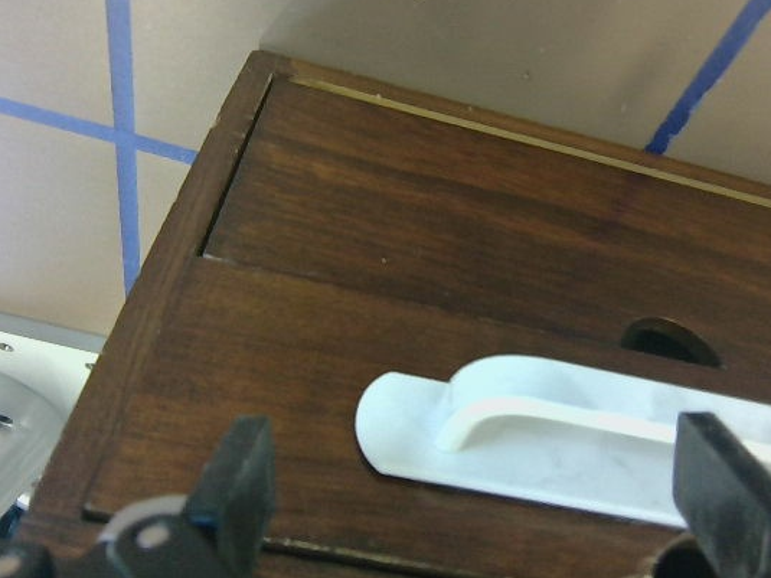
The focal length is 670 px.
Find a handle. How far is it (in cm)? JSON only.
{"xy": [587, 438], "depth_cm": 18.7}
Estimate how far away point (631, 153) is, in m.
0.30
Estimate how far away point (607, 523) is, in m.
0.18
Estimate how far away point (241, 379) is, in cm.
18.3
